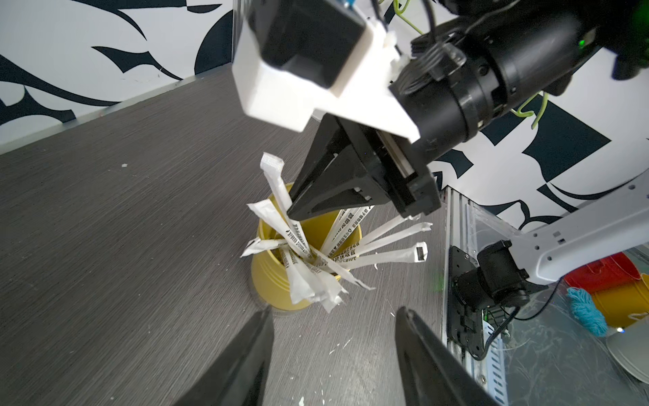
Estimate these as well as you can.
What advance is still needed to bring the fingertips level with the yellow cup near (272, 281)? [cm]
11.4 centimetres
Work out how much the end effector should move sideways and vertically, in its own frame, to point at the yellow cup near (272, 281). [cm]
6.2 centimetres to the left and 9.8 centimetres down
